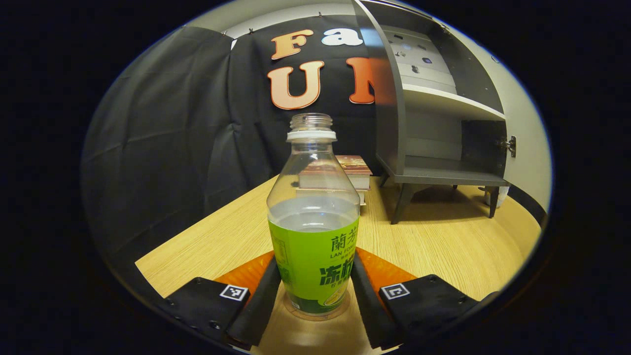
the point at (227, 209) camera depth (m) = 0.380
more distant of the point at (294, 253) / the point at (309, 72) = point at (309, 72)
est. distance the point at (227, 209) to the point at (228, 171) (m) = 0.416
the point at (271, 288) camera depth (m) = 0.084
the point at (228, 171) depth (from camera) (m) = 0.716
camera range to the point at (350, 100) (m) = 0.607
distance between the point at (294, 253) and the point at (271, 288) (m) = 0.041
